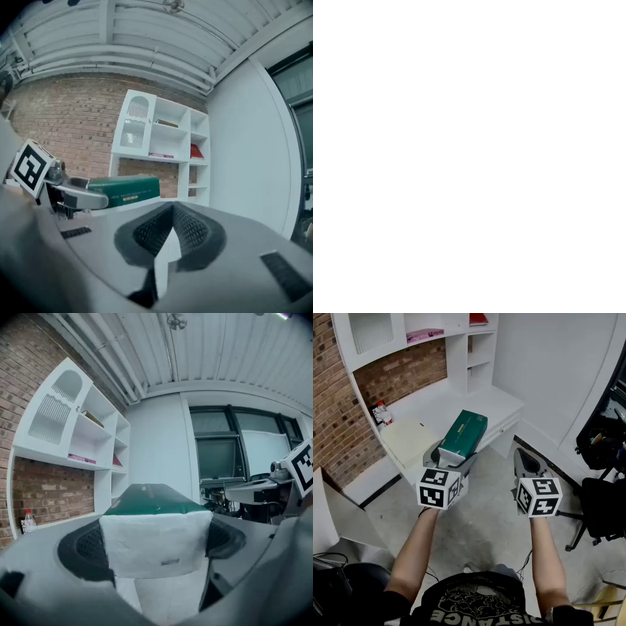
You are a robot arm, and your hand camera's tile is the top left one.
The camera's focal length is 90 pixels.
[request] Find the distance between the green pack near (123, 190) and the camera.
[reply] About 17.8 centimetres.
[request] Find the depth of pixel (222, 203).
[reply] About 98.7 centimetres.
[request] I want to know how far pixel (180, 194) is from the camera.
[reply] About 97.0 centimetres.
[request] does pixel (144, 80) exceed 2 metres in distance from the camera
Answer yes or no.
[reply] No.
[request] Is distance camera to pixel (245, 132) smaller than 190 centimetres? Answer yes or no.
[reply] Yes.
